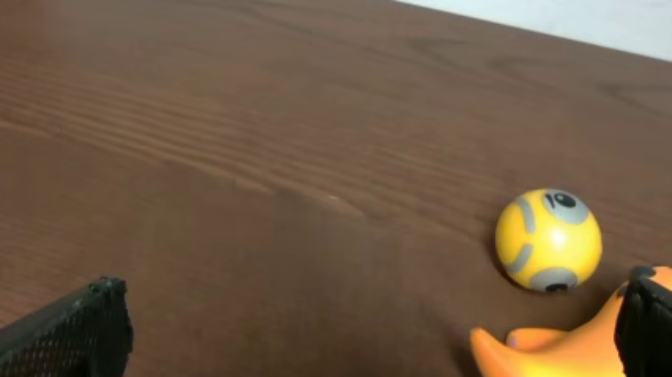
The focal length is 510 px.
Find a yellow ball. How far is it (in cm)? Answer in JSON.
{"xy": [546, 227], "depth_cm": 27.3}
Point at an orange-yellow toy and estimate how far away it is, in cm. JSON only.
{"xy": [557, 369], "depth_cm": 20.3}
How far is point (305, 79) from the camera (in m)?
0.453
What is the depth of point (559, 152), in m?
0.420
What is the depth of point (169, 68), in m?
0.437
